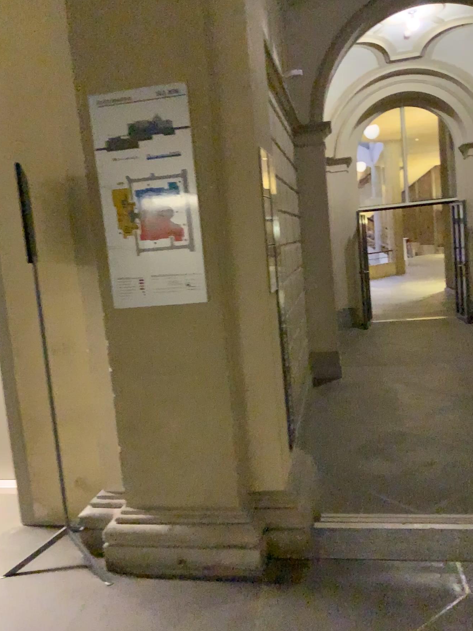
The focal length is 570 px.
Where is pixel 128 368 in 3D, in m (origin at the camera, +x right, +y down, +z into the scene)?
(-0.48, 0.24, 2.55)

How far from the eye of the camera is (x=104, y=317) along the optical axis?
2.53 metres

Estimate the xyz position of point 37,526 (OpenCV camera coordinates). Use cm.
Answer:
(-107, 114, 308)

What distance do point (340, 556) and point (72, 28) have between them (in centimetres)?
257

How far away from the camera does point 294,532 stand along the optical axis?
262 centimetres

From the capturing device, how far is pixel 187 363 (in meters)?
2.48

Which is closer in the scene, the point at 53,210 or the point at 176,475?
the point at 176,475

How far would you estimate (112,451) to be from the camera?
2809mm

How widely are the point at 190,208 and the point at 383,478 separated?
108 inches

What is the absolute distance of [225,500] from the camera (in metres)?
2.54

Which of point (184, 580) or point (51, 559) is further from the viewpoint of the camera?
point (51, 559)

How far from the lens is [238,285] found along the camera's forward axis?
2.52m

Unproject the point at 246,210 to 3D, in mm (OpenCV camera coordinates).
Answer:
(44, -461, 2495)

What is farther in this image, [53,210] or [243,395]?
[53,210]

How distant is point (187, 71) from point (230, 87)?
22cm

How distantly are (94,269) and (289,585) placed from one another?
1.70 m

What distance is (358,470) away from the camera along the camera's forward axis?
436 centimetres

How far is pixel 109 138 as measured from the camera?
7.81 feet

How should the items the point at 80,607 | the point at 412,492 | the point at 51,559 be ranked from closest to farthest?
1. the point at 80,607
2. the point at 51,559
3. the point at 412,492

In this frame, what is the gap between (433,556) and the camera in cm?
249

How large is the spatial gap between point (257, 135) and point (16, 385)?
178 centimetres

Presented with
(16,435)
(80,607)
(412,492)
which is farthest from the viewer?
(412,492)

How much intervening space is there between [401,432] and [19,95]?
3.96 m
